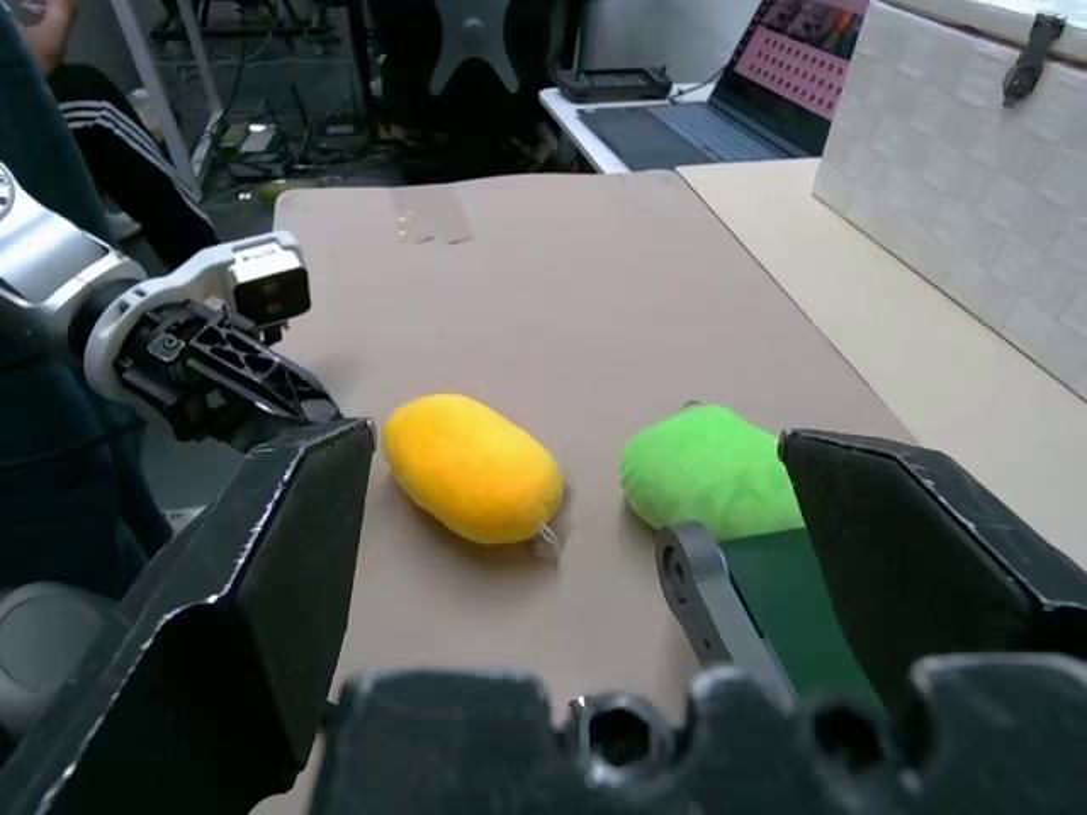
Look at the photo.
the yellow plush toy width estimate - 5.8 cm.
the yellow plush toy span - 9.1 cm.
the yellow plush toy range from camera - 30.1 cm.
